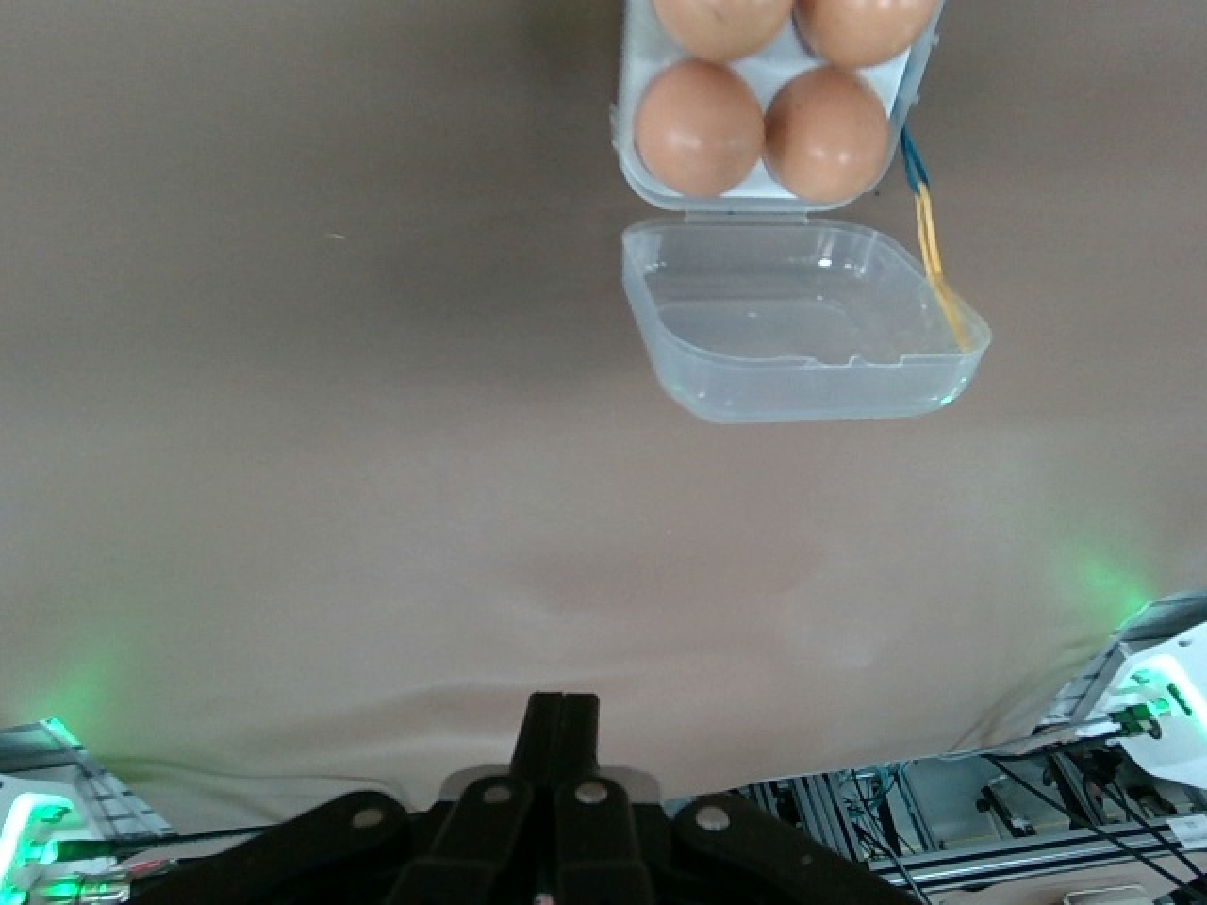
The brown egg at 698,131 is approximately 4 centimetres in width.
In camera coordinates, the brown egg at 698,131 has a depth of 24 centimetres.
